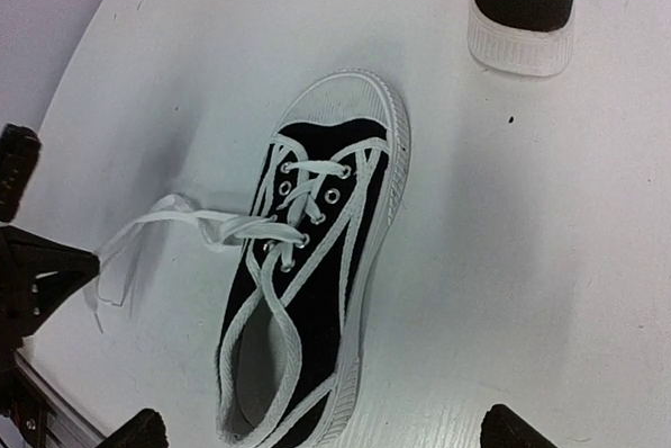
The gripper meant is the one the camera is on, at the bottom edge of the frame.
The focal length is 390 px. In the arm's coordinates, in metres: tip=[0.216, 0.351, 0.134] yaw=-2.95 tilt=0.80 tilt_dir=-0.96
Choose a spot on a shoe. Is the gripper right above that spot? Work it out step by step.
Shoe: pixel (310, 269)
Going straight down, the gripper lands at: (417, 375)
Gap right in the image ≈ -0.038 m
Gap up in the image ≈ 0.057 m
Image right, in the arm's axes = (cos(yaw), sin(yaw)) = (cos(-2.95), sin(-2.95)) = (-0.982, -0.190)
Image up, in the arm's axes = (-sin(yaw), cos(yaw)) = (0.190, -0.982)
Move = gap right × image right + gap up × image up = -0.038 × (-0.982, -0.190) + 0.057 × (0.190, -0.982) = (0.048, -0.049) m
Goal = tip + move = (0.216, 0.351) + (0.048, -0.049) = (0.264, 0.302) m
Length of the move = √(0.048² + (-0.049)²) = 0.069 m
Lined up (within 0.02 m)? 0.069 ≥ 0.02, so no
